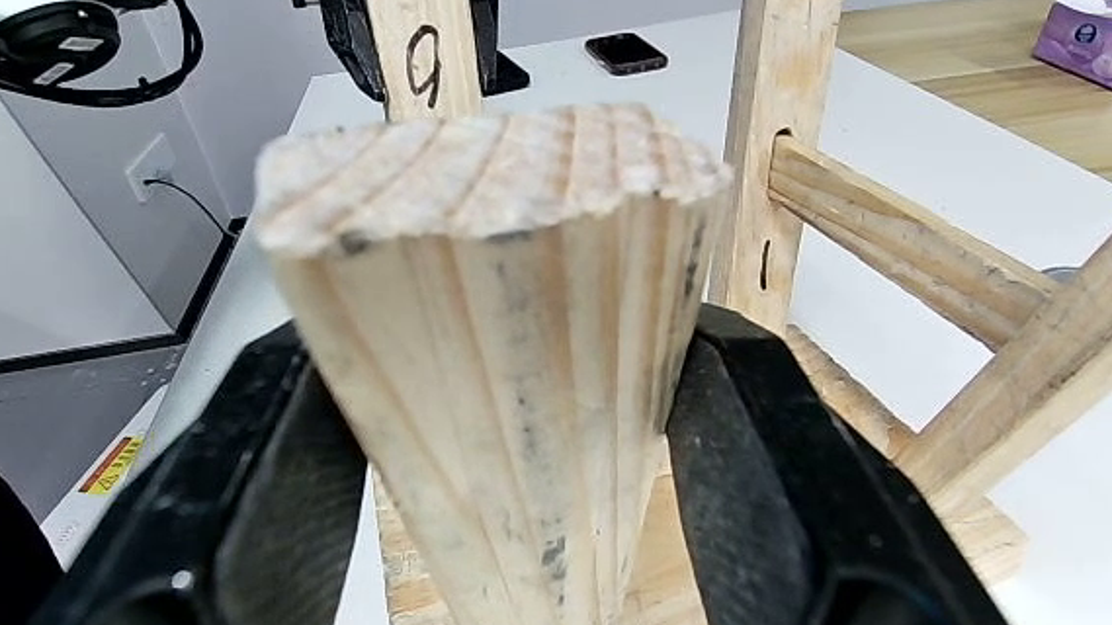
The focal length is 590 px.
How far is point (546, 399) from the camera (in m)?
0.07
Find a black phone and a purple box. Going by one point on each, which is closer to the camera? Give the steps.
Black phone: pixel (622, 55), depth ≈ 75.1 cm
Purple box: pixel (1077, 41), depth ≈ 60.3 cm
Comparison: 60.3 < 75.1
Closer: purple box
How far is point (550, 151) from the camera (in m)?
0.07
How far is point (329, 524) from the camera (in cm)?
7.2
